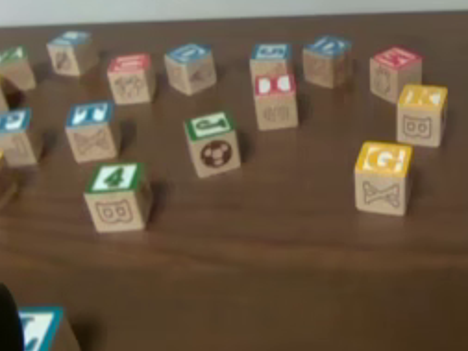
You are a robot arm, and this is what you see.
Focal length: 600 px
Query: Teleop here, how wide is the wooden letter block at 385,157 so I can set the jaws, in cm? Number only.
Result: 3.0
